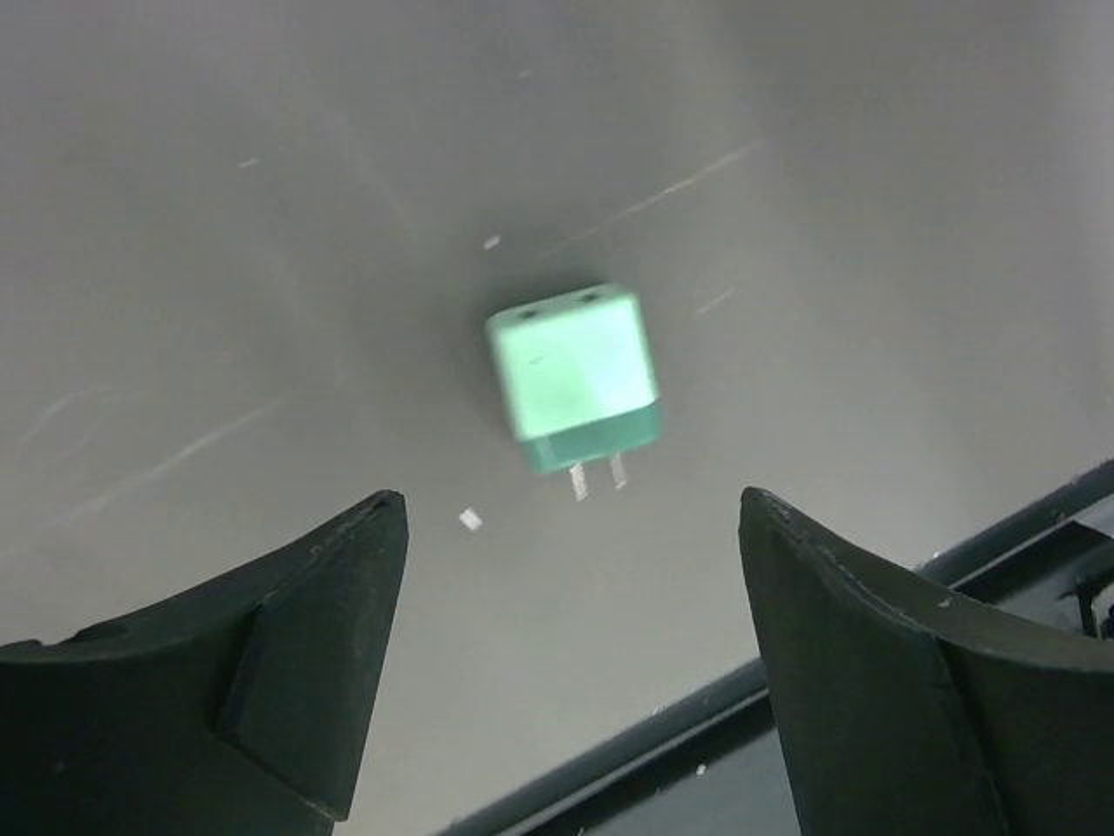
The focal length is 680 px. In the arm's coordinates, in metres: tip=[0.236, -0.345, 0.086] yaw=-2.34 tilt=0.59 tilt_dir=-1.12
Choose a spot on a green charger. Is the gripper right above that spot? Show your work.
Green charger: at (575, 366)
Going straight down, the gripper lands at: (536, 439)
Error right in the image ≈ 0.011 m
Error up in the image ≈ 0.020 m
Image right, in the arm's axes = (cos(yaw), sin(yaw)) = (cos(-2.34), sin(-2.34)) = (-0.696, -0.718)
Image up, in the arm's axes = (-sin(yaw), cos(yaw)) = (0.718, -0.696)
Move = error right · image right + error up · image up = 0.011 · (-0.696, -0.718) + 0.020 · (0.718, -0.696) = (0.007, -0.022) m
Target = tip + move = (0.236, -0.345) + (0.007, -0.022) = (0.243, -0.367) m
Distance to move = √(0.007² + (-0.022)²) = 0.023 m
Lined up (within 0.02 m)? 0.023 ≥ 0.02, so no
